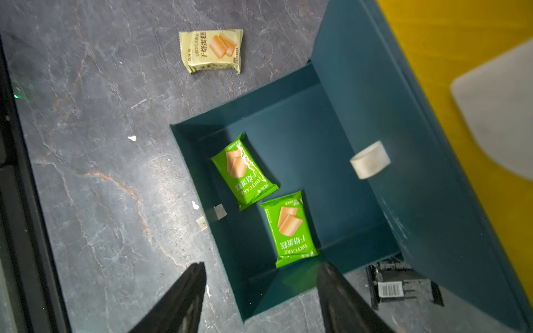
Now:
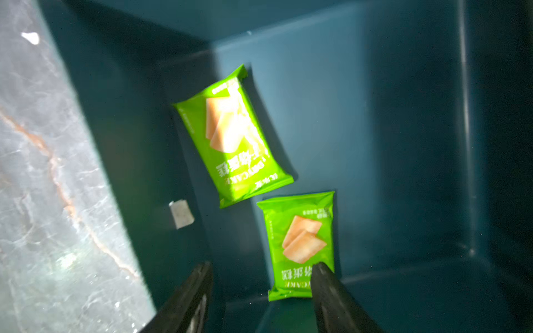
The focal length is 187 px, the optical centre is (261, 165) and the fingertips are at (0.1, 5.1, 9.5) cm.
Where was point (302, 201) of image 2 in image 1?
[284, 198]
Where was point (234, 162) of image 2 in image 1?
[243, 182]
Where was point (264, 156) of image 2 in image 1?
[259, 175]
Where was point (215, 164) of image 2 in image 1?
[234, 185]
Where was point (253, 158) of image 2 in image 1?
[253, 177]
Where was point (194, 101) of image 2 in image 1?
[220, 155]
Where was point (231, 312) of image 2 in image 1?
[253, 283]
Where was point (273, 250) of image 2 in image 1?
[273, 230]
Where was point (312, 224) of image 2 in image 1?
[292, 209]
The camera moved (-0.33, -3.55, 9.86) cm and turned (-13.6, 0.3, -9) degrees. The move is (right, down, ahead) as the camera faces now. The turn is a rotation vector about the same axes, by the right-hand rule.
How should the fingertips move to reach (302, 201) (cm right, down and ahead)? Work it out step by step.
Match in image 1: (284, 198)
Lens distortion: small
Corrected for the turn = (284, 198) rotated by (13.6, -0.3, 9) degrees = (281, 156)
Disparity in y = 156 − 201 = -45 px
Pixels from centre = 156 − 165 = -9 px
Depth = (focal length × move down − pixels from centre × move ahead) / disparity = (187 × (-3.55) − (-9) × 9.86) / (-45) = (-663.85 − (-88.74)) / (-45) = -575.11 / (-45) = 12.8 cm
Right of the camera ≈ 2.8 cm
Down from the camera ≈ 2.3 cm
Offset = (right, down, depth) − fingertips = (2.8, 2.3, 12.8) − (0.1, 5.1, 9.5) = (2.7, -2.8, 3.3) cm
Between the fingers? no
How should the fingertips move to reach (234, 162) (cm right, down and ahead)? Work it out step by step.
Match in image 1: (243, 182)
Lens distortion: small
Corrected for the turn = (243, 182) rotated by (13.6, -0.3, 9) degrees = (243, 134)
Disparity in y = 134 − 162 = -28 px
Pixels from centre = 134 − 165 = -31 px
Depth = (focal length × move down − pixels from centre × move ahead) / disparity = (187 × (-3.55) − (-31) × 9.86) / (-28) = (-663.85 − (-305.66)) / (-28) = -358.19 / (-28) = 12.8 cm
Right of the camera = (x − centre x) × depth / focal length = (234 − 261) × 12.8 / 187 = -1.8 cm
Down from the camera = (y − centre y) × depth / focal length = (162 − 165) × 12.8 / 187 = -0.2 cm
Offset = (right, down, depth) − fingertips = (-1.8, -0.2, 12.8) − (0.1, 5.1, 9.5) = (-1.9, -5.3, 3.3) cm
Between the fingers? no
